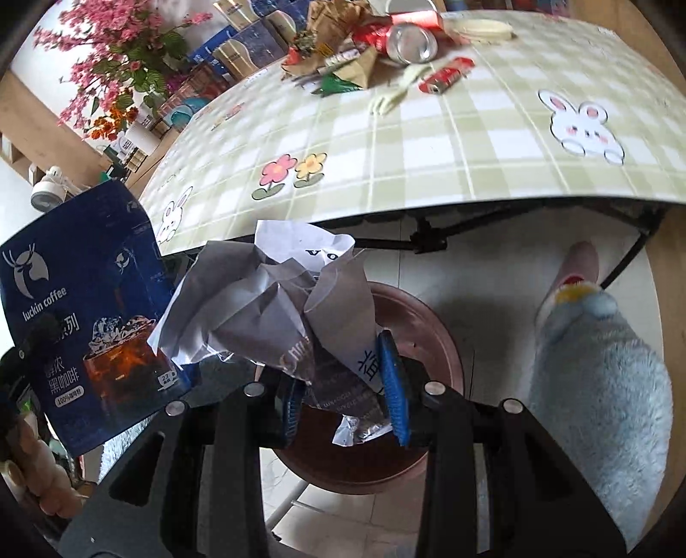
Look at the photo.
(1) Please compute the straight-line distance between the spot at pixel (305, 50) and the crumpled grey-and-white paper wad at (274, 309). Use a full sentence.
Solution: From the spot at pixel (305, 50) to the crumpled grey-and-white paper wad at (274, 309) it is 0.301 m.
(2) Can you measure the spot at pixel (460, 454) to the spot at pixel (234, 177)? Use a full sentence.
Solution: Going straight from the spot at pixel (460, 454) to the spot at pixel (234, 177) covers 0.308 m.
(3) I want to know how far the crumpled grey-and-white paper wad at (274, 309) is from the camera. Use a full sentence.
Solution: The distance from the camera to the crumpled grey-and-white paper wad at (274, 309) is 0.087 m.
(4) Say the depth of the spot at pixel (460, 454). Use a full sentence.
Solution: The estimated depth of the spot at pixel (460, 454) from the camera is 0.050 m.
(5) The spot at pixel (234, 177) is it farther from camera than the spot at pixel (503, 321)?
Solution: No
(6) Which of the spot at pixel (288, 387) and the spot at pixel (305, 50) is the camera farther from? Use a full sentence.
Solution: Measured from the camera, the farther of the spot at pixel (288, 387) and the spot at pixel (305, 50) is the spot at pixel (305, 50).
